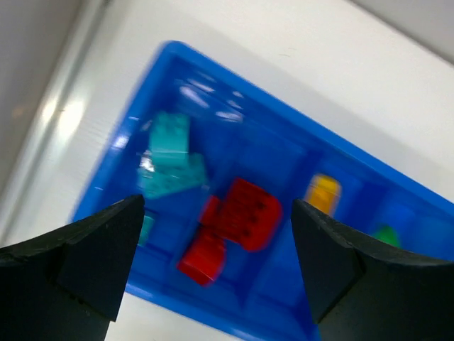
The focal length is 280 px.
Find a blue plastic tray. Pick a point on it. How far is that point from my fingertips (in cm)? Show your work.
Where the fingertips would meet: pixel (215, 204), depth: about 14.9 cm
Blue plastic tray: pixel (250, 136), depth: about 30.7 cm
Forward = object depth - fingertip depth = 30.7 - 14.9 = 15.8 cm
Right of the fingertips: about 3.1 cm
Down from the fingertips: about -5.7 cm
Straight-line distance = sqrt(forward^2 + right^2 + down^2) = sqrt(15.8^2 + 3.1^2 + (-5.7)^2) = 17.1 cm
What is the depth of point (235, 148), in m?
0.306
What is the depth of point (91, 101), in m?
0.288
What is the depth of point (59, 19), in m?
0.269
